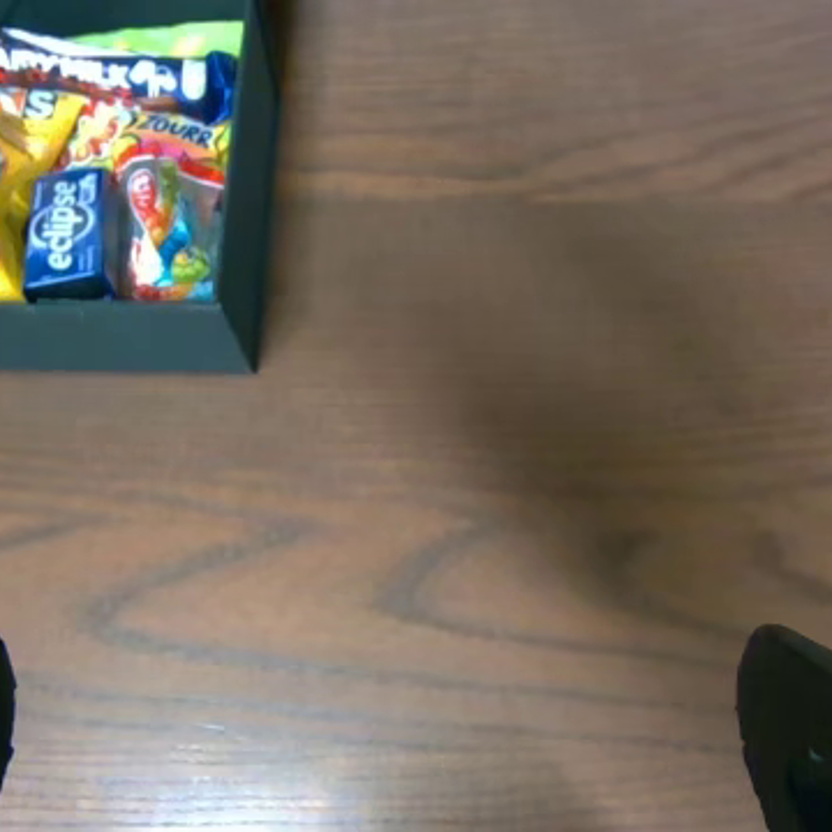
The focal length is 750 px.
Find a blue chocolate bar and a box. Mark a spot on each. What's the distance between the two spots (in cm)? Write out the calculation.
Blue chocolate bar: pixel (72, 253), depth ≈ 34.0 cm
Box: pixel (91, 336), depth ≈ 34.2 cm
Offset across the image ≈ 3.9 cm
Depth offset = 34.2 - 34.0 = 0.2 cm
Distance = sqrt(offset across the image^2 + depth offset^2) = sqrt(3.9^2 + 0.2^2) = 3.9 cm
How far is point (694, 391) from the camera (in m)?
0.367
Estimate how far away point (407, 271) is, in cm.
39.6
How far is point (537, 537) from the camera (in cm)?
34.8
